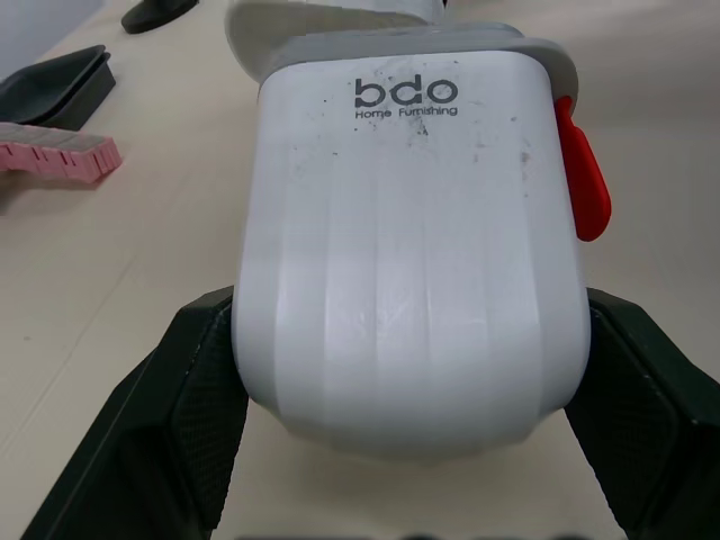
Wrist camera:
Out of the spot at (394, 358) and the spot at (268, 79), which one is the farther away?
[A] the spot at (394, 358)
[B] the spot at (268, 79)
B
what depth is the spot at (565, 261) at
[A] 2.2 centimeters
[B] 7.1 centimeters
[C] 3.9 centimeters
B
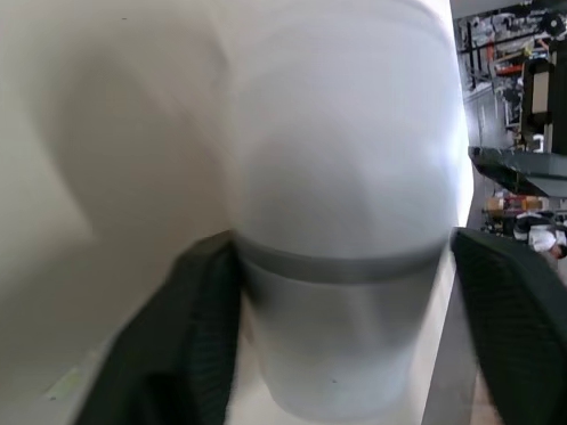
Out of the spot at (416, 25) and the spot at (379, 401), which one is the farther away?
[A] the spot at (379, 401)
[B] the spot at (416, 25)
A
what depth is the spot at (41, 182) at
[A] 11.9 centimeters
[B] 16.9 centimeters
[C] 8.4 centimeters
C
